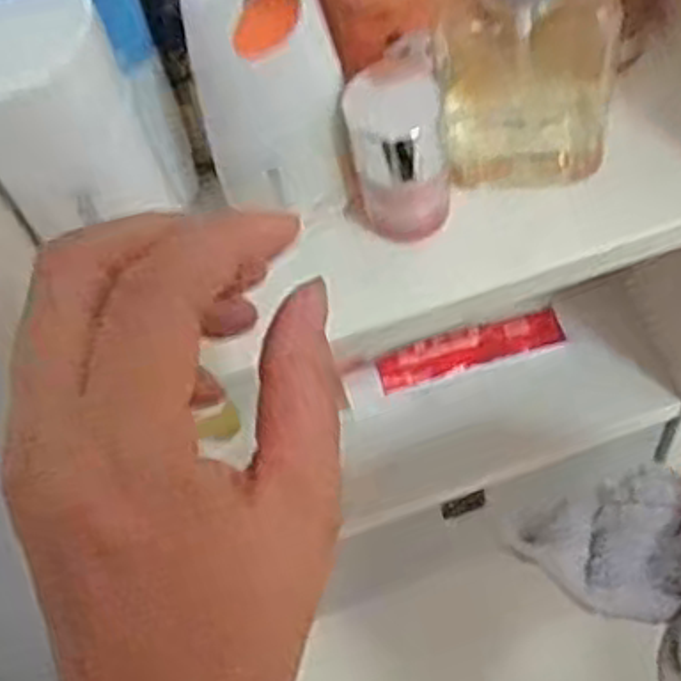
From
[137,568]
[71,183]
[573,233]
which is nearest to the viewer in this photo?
[137,568]

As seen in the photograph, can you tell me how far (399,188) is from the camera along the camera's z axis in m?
0.334

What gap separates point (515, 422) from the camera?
486 millimetres

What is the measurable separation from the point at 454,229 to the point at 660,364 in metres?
0.119

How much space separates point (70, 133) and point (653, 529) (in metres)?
0.197

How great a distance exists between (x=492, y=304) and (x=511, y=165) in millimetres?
152

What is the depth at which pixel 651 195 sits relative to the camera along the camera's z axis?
47.6 centimetres

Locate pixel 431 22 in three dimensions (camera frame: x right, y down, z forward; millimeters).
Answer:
(28, -95, 324)

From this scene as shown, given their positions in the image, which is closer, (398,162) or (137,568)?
(137,568)

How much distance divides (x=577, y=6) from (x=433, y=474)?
0.239 meters

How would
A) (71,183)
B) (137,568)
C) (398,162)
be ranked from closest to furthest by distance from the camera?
(137,568) < (71,183) < (398,162)

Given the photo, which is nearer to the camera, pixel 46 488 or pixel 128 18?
pixel 46 488

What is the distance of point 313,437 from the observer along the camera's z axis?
24.0cm

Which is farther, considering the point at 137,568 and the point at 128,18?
the point at 128,18

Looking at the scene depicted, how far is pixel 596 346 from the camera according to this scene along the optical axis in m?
0.489

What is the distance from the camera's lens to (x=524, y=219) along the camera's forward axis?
500 millimetres

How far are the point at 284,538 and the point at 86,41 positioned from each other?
0.135 metres

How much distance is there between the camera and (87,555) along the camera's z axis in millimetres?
210

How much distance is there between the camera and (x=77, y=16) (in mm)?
272

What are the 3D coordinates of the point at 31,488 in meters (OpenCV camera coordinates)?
(-0.062, 0.031, 0.219)

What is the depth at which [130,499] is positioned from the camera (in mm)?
212

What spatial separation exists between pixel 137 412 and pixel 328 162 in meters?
0.142

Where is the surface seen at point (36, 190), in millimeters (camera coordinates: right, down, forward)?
(-78, -38, 290)
